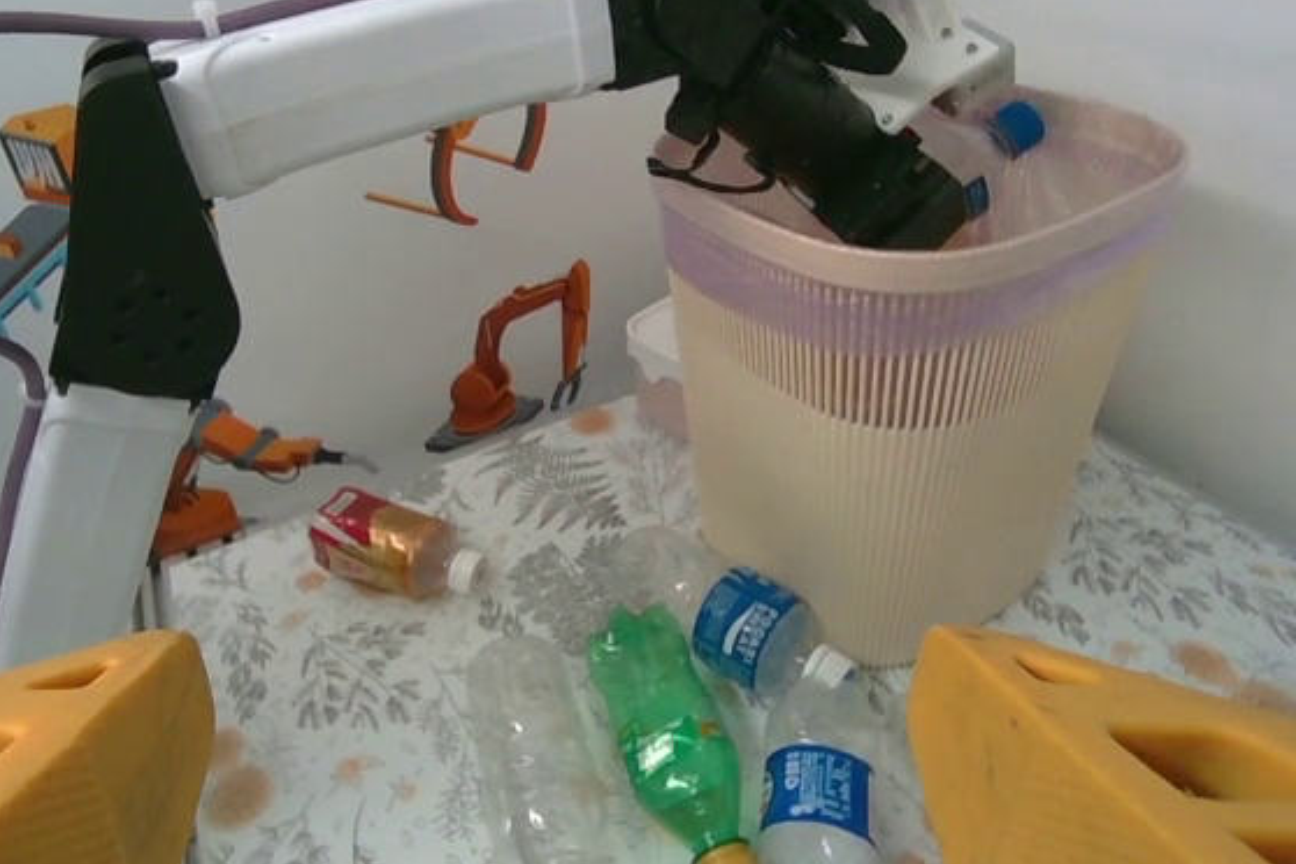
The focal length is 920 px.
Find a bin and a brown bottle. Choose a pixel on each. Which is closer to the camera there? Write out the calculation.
Bin: pixel (925, 414), depth ≈ 44.3 cm
Brown bottle: pixel (377, 542), depth ≈ 65.0 cm
Depths: 44.3 < 65.0
Closer: bin
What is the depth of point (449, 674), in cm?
60.8
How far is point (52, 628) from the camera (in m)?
0.39
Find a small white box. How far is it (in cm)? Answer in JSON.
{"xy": [651, 344], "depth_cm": 77.0}
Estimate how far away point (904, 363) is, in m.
0.43
